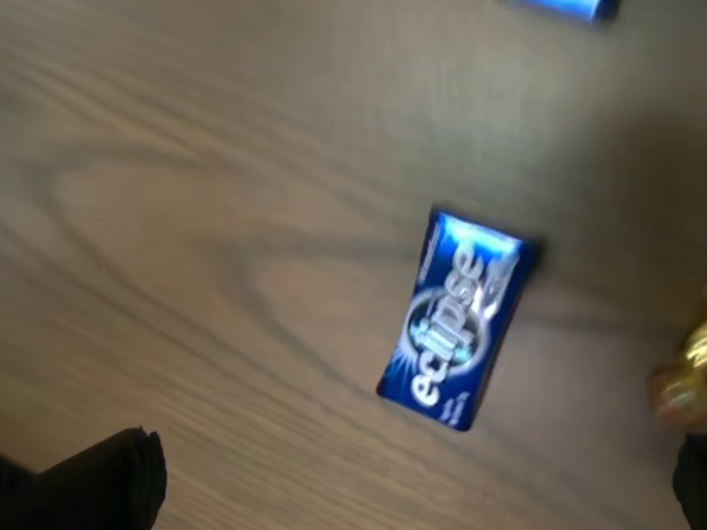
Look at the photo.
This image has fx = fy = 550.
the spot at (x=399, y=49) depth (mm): 200
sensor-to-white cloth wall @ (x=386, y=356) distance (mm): can't see any white cloth wall
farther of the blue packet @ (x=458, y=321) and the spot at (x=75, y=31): spot at (x=75, y=31)
